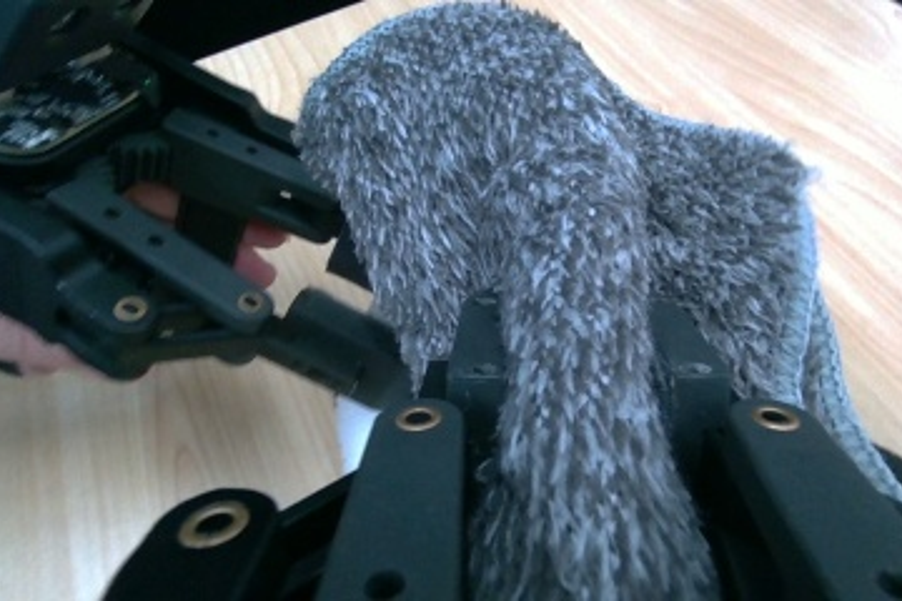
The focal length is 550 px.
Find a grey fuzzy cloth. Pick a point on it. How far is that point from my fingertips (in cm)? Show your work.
Where the fingertips would meet: at (562, 342), depth ≈ 11.2 cm
Grey fuzzy cloth: at (529, 191), depth ≈ 9.5 cm
Forward = object depth - fingertip depth = 9.5 - 11.2 = -1.7 cm
Right of the fingertips ≈ -0.7 cm
Down from the fingertips ≈ -2.8 cm
Total distance = √(forward² + right² + down²) = √((-1.7)² + (-0.7)² + (-2.8)²) = 3.3 cm
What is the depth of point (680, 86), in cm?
31.7
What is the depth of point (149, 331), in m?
0.110
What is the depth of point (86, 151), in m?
0.123
